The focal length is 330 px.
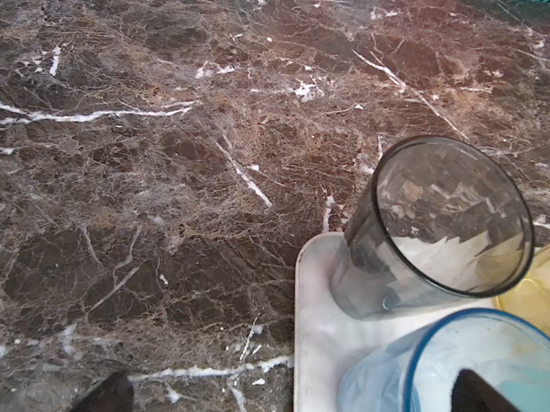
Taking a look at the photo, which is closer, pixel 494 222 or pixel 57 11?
pixel 494 222

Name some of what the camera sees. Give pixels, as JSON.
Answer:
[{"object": "blue glass", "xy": [434, 398]}]

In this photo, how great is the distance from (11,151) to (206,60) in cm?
20.5

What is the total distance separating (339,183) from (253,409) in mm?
196

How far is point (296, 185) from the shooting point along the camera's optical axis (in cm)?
32.5

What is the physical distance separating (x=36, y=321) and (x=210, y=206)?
15.0 cm

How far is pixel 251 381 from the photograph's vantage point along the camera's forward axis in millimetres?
252

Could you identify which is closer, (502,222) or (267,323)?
(502,222)

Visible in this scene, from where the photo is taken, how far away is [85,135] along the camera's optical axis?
1.069 ft

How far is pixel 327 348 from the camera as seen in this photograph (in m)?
0.261

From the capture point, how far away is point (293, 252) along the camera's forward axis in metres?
0.297

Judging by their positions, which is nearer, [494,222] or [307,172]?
[494,222]

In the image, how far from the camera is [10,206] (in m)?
0.291

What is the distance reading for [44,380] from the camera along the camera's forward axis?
0.242m

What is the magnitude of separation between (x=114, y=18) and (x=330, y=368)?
0.418 m

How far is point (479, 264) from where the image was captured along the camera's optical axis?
0.178 metres

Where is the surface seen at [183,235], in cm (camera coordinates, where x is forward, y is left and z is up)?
(29.4, 7.9, -2.3)

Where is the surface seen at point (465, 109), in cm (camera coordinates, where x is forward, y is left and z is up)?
(38.9, -22.9, 10.8)
